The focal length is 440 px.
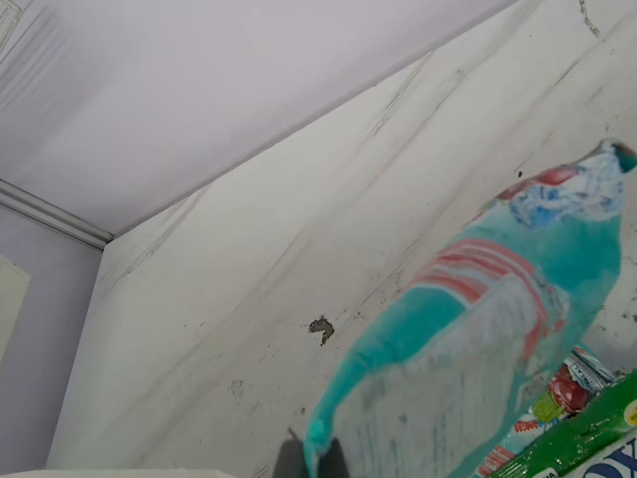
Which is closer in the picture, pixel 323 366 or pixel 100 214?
pixel 323 366

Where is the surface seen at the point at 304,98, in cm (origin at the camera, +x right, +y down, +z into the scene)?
(-2.0, -18.1, 59.1)

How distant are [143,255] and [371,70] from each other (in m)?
0.473

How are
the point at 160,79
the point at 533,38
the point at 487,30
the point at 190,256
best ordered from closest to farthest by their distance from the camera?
the point at 533,38 < the point at 487,30 < the point at 160,79 < the point at 190,256

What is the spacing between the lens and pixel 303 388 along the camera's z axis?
436mm

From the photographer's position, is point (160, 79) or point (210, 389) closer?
point (210, 389)

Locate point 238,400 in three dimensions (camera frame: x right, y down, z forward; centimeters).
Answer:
(-8.7, 16.1, 48.3)

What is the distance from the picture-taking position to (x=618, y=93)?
13.94 inches

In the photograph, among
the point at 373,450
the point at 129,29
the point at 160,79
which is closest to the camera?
the point at 373,450

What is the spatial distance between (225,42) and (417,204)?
0.980ft

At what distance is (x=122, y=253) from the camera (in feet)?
2.610

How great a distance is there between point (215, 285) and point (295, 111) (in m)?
0.252

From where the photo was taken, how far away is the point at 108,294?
2.517ft

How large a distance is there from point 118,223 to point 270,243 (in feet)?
1.512

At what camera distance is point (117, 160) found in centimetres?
70.3

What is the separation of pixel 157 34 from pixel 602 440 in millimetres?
554

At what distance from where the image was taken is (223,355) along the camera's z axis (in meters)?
0.524

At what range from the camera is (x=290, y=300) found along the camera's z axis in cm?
49.1

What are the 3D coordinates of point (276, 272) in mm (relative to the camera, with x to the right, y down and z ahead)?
(-50, 35, 521)

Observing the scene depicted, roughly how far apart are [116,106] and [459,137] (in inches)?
18.50

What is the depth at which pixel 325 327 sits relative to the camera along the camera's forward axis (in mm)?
448

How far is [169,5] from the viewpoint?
1.584ft
